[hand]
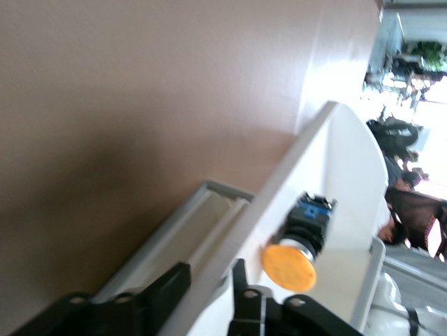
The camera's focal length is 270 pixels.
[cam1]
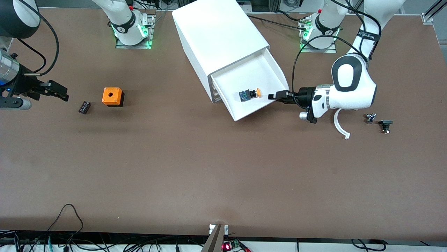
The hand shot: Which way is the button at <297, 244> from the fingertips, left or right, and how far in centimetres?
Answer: 6.5 cm right
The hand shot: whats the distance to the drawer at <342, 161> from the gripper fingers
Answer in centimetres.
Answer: 19.9 cm
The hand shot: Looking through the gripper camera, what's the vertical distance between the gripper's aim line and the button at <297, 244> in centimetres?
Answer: 0.2 cm up
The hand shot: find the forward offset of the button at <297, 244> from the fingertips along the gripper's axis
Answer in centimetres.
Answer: 4.4 cm
